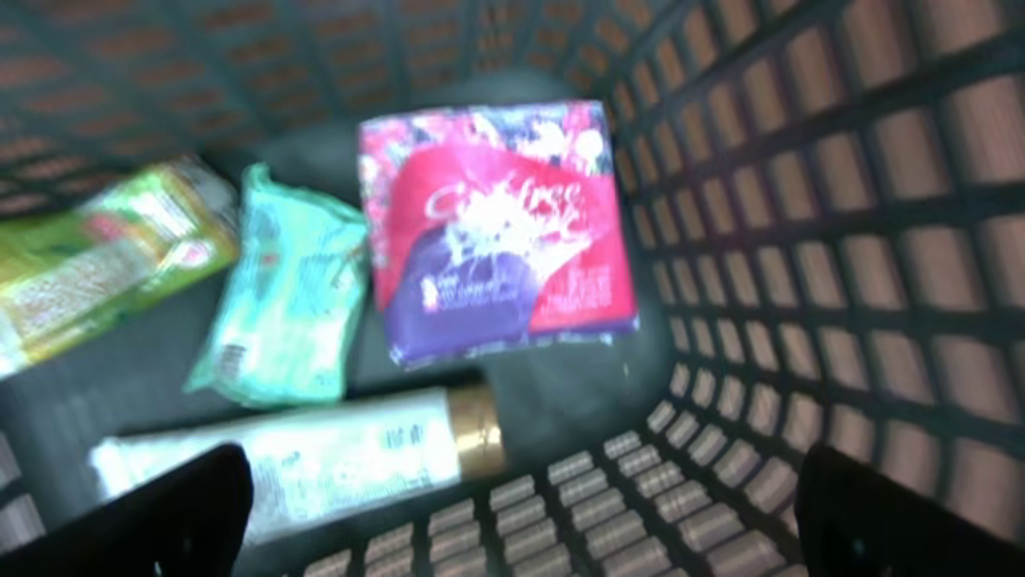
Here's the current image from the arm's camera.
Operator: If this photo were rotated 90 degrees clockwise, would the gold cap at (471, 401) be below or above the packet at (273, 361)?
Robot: below
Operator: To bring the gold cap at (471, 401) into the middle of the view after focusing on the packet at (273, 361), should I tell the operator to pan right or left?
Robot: right
